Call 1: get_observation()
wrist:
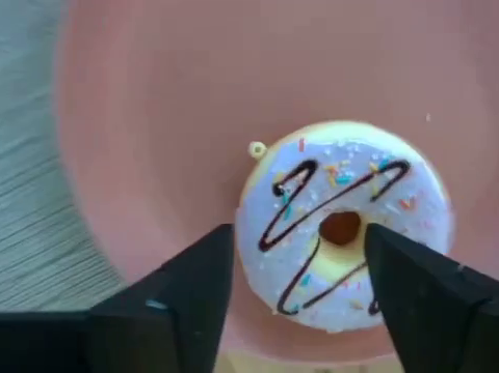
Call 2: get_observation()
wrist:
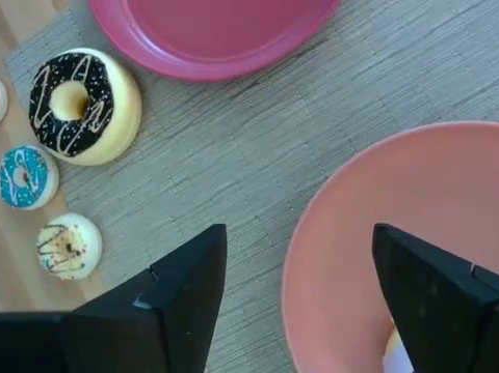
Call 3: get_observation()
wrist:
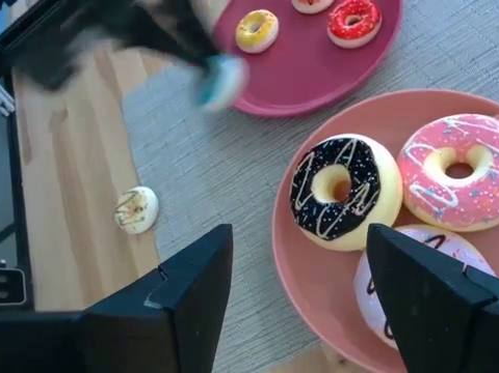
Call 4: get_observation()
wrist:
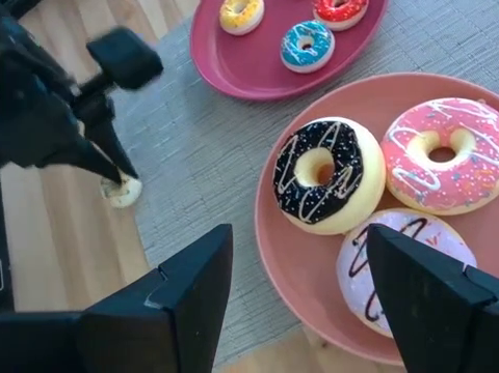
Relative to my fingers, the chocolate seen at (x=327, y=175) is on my right.
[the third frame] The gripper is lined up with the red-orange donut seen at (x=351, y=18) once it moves 0.059 metres right and 0.093 metres up.
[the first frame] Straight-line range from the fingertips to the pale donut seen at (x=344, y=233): 0.034 metres.
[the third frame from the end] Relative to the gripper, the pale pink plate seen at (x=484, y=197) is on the right.
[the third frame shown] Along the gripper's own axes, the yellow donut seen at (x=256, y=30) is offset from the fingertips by 0.030 metres left, 0.085 metres up and 0.291 metres forward.
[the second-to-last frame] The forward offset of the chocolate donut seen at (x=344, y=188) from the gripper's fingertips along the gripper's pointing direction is 0.125 metres.
